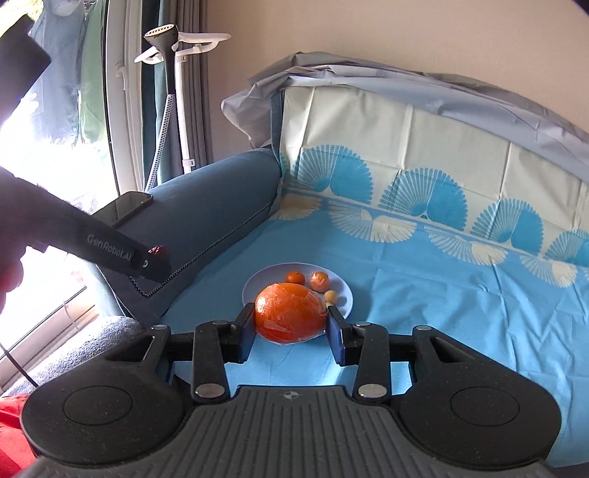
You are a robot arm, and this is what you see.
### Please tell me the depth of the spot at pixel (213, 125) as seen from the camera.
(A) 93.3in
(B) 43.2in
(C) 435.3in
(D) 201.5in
B

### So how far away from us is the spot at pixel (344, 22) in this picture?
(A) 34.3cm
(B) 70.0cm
B

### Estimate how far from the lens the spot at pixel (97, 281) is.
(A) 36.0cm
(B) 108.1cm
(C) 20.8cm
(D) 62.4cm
A

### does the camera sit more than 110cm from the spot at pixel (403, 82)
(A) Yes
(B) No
B

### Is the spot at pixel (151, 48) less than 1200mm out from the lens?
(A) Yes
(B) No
A

